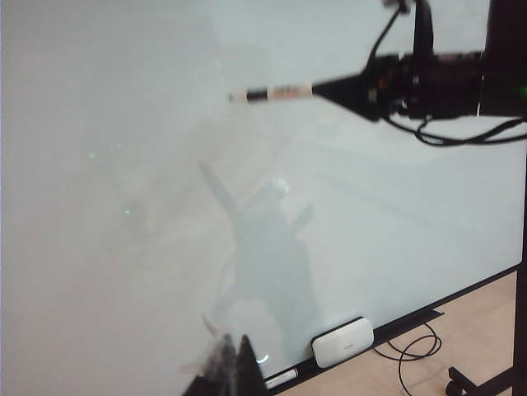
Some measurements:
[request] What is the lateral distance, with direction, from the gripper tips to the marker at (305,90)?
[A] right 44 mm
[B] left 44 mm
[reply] A
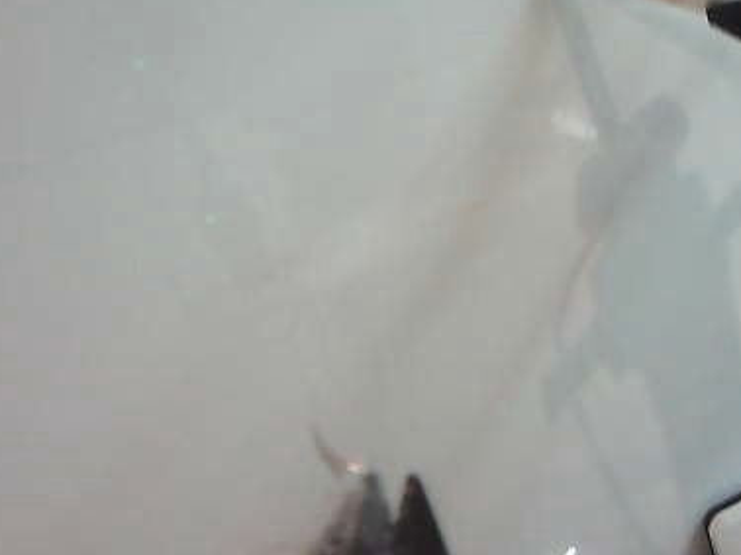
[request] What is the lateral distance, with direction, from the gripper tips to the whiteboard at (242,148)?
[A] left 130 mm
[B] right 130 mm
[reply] A
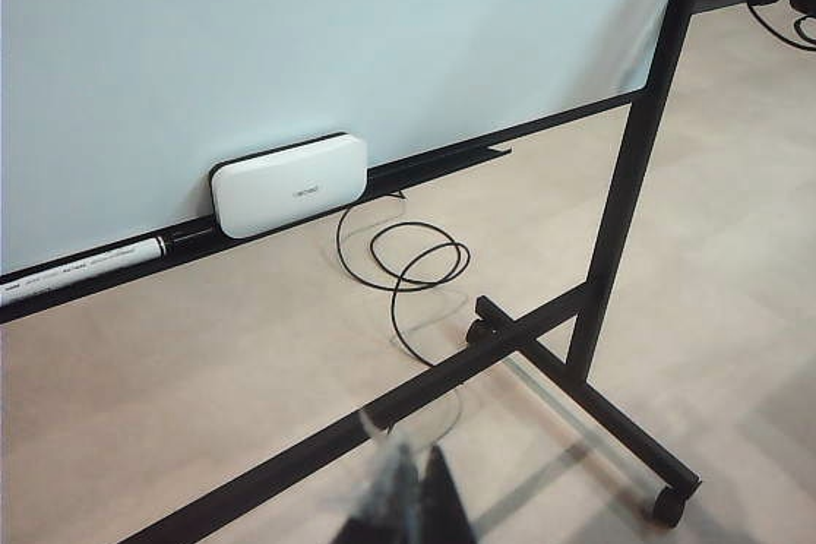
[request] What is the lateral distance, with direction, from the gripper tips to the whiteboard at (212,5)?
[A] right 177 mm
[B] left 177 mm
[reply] B
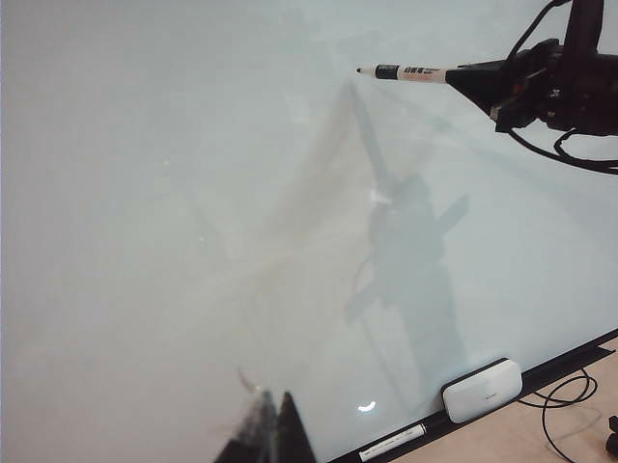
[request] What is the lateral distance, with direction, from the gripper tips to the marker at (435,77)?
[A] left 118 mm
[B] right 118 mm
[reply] B
